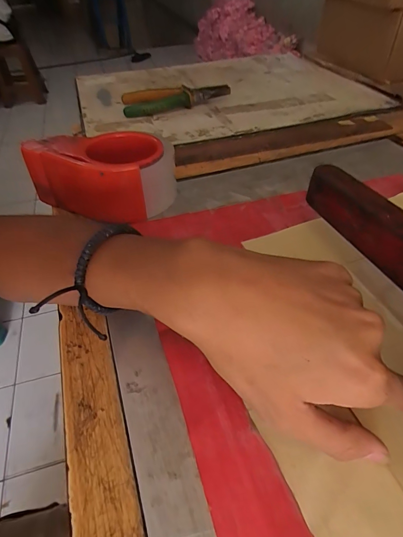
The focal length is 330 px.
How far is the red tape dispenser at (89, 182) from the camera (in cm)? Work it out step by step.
Opposite edges: (32, 181), (174, 173)
True span across the line of sight: about 14.7 cm
Span in the image = sqrt((174 - 32)^2 + (181 - 173)^2) = 142 px
Depth = focal length * true span / span in the image = 330 * 14.7 / 142 = 34.2 cm
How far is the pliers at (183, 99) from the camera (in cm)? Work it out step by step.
Opposite edges: (123, 109), (230, 88)
True span across the line of sight: about 18.0 cm
Span in the image = sqrt((230 - 123)^2 + (109 - 88)^2) = 109 px
Depth = focal length * true span / span in the image = 330 * 18.0 / 109 = 54.5 cm
